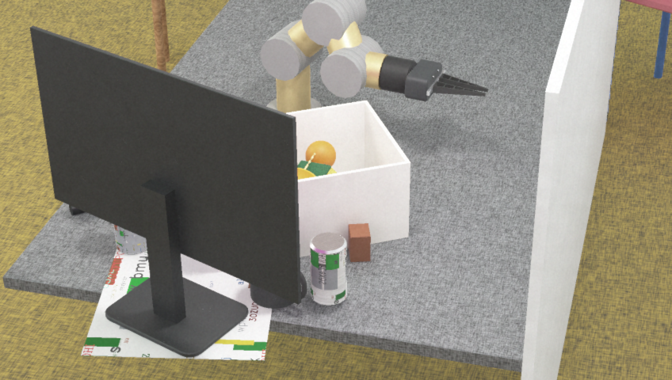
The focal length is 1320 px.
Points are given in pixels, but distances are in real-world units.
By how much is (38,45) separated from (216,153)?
1.311 ft

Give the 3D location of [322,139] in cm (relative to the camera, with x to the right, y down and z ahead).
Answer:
(-2.7, -10.3, 269.9)

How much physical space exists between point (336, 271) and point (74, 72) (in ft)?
1.887

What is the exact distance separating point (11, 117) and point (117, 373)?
1.385 metres

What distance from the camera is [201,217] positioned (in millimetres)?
2195

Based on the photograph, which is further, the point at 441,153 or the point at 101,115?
the point at 441,153

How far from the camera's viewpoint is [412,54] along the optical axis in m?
3.250

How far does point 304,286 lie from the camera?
2338 millimetres

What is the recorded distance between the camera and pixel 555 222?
228.3cm

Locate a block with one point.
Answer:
[359, 242]

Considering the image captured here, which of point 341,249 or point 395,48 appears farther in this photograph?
point 395,48

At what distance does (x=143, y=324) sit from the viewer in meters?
2.330

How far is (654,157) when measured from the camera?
4.022 m

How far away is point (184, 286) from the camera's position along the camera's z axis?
95.36 inches

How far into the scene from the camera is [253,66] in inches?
126.10

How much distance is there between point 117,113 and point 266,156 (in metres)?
0.320

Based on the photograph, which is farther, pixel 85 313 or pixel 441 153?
pixel 85 313

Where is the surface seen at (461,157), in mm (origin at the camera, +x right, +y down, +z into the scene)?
(270, -71, 2828)
